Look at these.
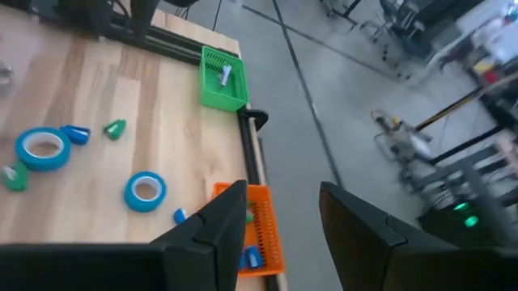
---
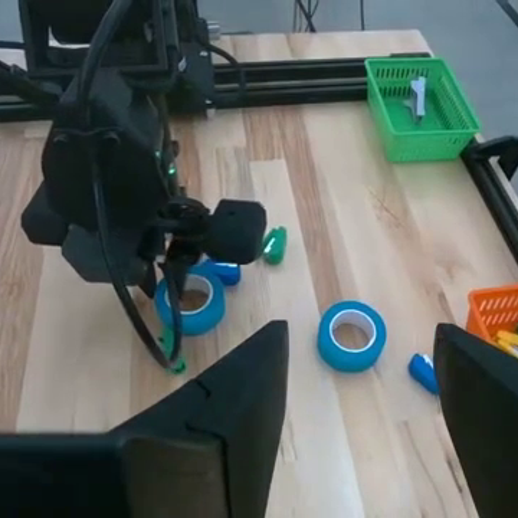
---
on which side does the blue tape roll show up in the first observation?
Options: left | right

left

